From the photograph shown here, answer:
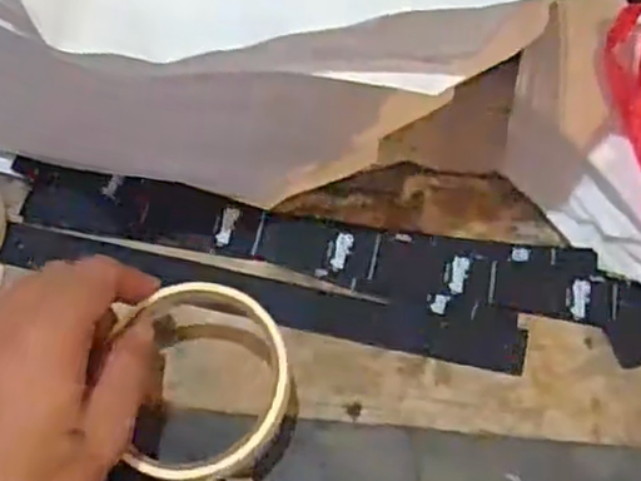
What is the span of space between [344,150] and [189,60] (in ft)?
0.424

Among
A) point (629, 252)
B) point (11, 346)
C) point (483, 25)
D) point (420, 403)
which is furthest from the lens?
point (629, 252)

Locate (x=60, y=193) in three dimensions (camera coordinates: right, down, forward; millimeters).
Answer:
(-141, -25, 470)

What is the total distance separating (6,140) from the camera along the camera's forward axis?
0.465 meters

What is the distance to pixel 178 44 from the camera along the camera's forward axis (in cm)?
36.1

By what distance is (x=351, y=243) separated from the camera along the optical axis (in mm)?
467

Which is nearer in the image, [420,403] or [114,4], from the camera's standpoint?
[114,4]

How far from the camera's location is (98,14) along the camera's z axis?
0.355m

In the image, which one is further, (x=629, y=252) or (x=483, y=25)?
(x=629, y=252)

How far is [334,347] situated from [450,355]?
0.187ft

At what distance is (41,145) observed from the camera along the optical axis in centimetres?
46.6

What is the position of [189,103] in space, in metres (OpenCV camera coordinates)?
(-0.071, -0.074, 0.468)

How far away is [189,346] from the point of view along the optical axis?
0.434m

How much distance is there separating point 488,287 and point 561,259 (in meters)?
0.044

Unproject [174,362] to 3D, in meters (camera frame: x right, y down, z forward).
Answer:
(-0.071, 0.060, 0.431)

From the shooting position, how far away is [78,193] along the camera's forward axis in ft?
1.545

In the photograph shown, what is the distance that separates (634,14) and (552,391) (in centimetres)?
22.9

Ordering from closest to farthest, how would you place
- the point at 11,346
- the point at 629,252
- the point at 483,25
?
the point at 11,346 → the point at 483,25 → the point at 629,252

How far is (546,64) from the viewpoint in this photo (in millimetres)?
487

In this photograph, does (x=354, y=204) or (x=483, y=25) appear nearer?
(x=483, y=25)

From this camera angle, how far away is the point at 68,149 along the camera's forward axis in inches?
18.45

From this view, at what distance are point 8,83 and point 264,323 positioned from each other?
19.2 cm

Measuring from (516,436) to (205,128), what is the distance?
223 millimetres
